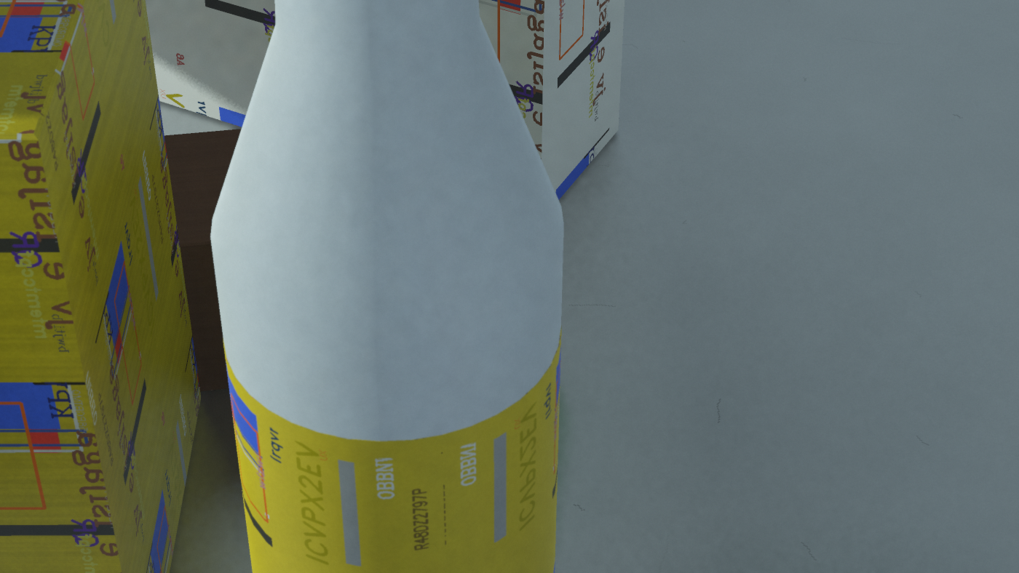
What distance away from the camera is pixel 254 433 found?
0.317 meters

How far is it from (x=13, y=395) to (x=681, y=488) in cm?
17.8

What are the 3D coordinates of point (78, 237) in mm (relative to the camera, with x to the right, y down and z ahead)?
(-80, -9, 338)

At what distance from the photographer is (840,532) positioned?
443 millimetres

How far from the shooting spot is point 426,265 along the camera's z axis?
0.285m

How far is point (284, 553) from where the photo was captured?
0.330 meters

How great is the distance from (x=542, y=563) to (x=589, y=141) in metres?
0.231

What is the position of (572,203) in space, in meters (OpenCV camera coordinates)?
(0.019, -0.025, 0.547)

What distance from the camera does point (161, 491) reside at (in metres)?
0.421

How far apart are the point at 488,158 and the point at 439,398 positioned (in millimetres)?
41

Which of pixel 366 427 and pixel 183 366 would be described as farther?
pixel 183 366

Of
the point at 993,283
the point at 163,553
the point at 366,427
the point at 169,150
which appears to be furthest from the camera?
the point at 993,283

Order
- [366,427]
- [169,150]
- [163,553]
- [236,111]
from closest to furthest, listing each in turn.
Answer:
[366,427], [163,553], [169,150], [236,111]

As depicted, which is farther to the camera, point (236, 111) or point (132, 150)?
point (236, 111)

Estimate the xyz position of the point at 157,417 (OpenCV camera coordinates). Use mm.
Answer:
(-80, 30, 417)

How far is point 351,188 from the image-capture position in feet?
0.919

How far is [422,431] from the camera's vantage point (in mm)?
302

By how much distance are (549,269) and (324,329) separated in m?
0.040

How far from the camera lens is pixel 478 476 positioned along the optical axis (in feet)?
1.030

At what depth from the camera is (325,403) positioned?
299 millimetres

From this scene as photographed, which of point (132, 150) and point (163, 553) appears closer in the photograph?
point (132, 150)

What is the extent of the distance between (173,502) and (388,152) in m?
0.185

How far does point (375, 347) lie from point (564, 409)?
192 mm
